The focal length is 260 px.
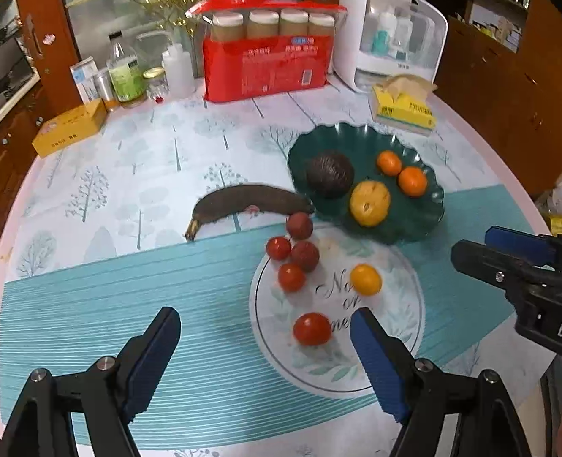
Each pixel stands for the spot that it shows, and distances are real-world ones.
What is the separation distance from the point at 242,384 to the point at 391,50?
69.7 cm

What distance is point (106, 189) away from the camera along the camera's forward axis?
34.0 cm

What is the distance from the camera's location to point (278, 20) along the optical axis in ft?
1.240

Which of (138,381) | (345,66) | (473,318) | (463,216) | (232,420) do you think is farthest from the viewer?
(345,66)

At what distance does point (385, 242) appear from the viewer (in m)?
0.285

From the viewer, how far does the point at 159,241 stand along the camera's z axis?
0.294 m

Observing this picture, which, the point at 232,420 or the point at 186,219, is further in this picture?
the point at 186,219

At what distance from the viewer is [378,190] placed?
287 millimetres

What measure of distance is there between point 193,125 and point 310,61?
0.924ft

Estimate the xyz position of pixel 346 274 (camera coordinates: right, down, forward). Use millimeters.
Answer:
(74, 52, 285)

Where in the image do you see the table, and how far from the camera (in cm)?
[104, 176], 35.7 cm

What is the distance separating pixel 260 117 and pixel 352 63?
0.865 ft

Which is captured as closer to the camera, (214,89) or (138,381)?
(138,381)

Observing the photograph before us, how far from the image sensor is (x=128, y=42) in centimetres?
38.7

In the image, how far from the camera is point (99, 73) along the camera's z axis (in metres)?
0.409

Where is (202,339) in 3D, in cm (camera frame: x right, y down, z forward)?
(-7.7, 11.0, 23.3)

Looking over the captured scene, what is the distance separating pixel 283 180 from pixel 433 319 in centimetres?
27.1

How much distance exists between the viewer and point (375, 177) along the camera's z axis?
1.220ft
